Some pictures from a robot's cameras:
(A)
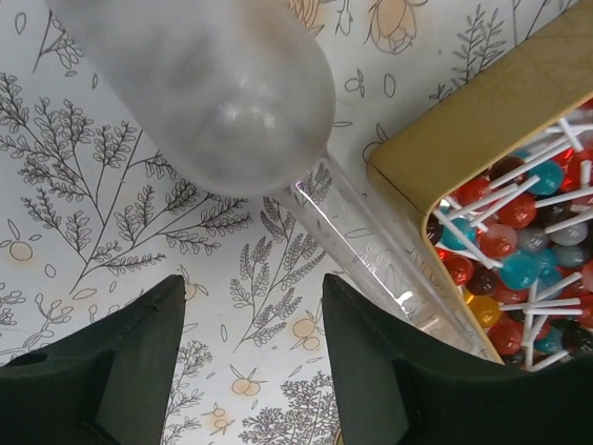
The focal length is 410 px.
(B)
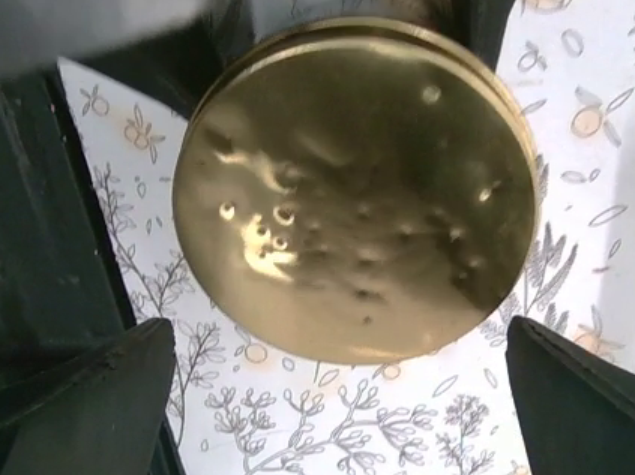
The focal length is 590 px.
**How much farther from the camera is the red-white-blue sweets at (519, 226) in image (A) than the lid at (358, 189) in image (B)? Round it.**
4 centimetres

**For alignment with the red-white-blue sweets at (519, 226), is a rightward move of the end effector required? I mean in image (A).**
Yep

